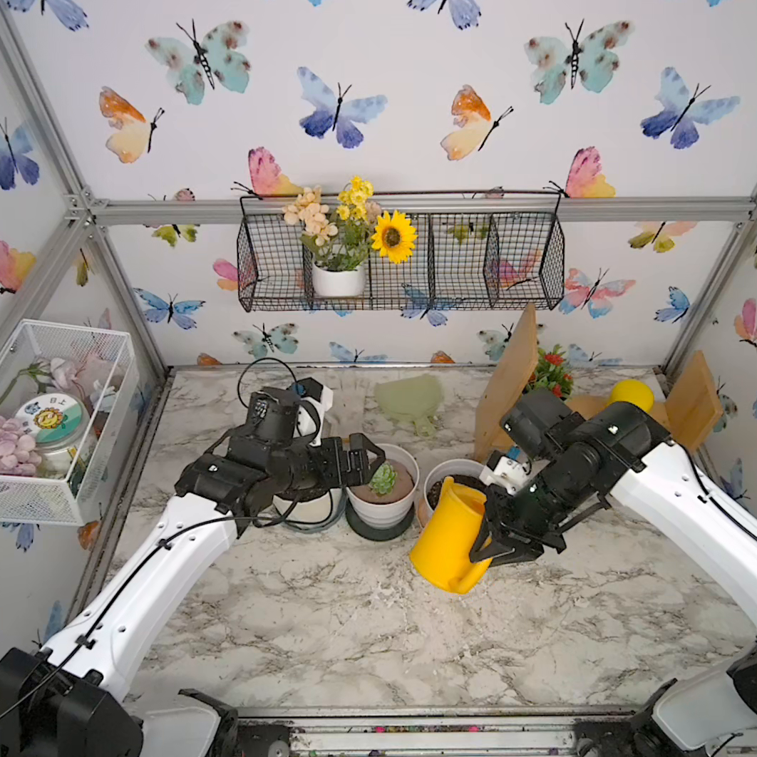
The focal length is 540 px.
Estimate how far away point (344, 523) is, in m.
0.978
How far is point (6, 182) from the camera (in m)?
0.799
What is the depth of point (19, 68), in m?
0.768
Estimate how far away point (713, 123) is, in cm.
86.2
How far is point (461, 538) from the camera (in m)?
0.698
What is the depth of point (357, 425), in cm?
111.5
